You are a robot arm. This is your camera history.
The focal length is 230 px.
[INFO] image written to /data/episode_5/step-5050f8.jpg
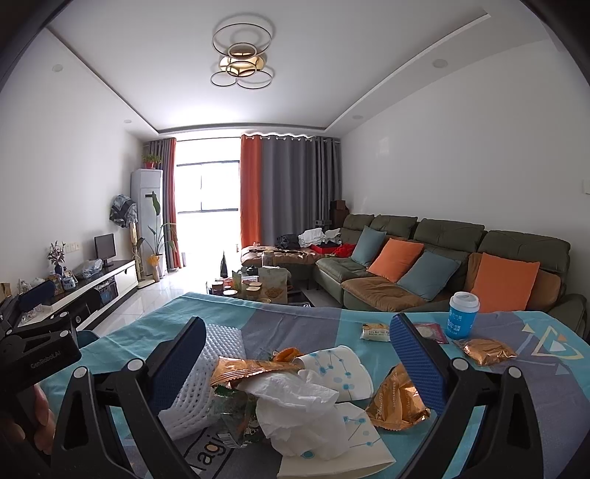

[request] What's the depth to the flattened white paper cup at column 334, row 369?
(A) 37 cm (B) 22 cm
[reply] B
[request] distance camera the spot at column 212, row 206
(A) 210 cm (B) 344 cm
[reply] B
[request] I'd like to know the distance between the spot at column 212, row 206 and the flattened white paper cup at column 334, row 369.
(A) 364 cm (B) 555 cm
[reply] A
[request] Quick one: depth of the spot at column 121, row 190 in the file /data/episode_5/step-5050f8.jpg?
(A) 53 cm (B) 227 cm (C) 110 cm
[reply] B
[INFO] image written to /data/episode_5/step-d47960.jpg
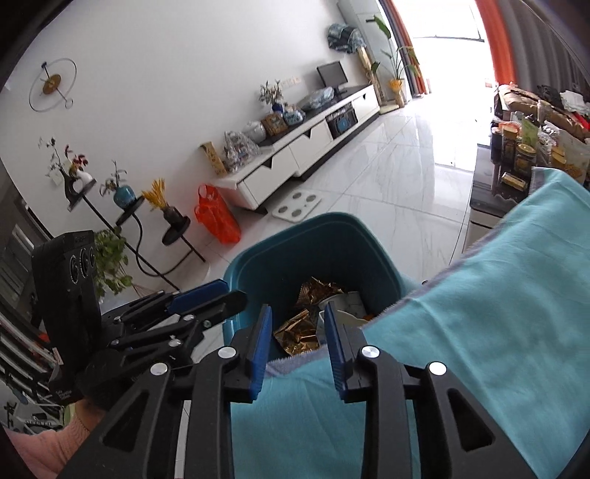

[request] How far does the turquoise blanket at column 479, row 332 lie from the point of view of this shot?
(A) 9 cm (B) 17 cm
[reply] A
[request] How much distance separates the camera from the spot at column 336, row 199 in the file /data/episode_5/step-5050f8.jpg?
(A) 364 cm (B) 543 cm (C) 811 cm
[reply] A
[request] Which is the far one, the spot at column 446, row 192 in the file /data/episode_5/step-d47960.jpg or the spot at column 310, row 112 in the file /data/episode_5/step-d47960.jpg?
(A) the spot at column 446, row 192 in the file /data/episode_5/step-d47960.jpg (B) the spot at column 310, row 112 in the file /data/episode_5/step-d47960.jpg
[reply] B
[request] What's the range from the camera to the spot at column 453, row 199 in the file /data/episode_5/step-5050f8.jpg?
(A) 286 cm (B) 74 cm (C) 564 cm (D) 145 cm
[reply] D
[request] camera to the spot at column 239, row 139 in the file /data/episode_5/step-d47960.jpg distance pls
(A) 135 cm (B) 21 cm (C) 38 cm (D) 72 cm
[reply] A
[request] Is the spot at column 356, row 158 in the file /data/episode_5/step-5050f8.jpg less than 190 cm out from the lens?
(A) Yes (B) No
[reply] B
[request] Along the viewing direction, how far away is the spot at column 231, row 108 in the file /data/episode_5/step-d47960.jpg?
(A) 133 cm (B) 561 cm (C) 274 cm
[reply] A
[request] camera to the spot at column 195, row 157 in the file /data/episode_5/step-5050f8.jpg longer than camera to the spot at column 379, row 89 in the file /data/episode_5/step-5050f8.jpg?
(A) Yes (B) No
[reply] A
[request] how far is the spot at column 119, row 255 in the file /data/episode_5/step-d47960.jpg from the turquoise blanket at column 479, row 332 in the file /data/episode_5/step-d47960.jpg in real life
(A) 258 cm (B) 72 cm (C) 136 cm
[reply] C
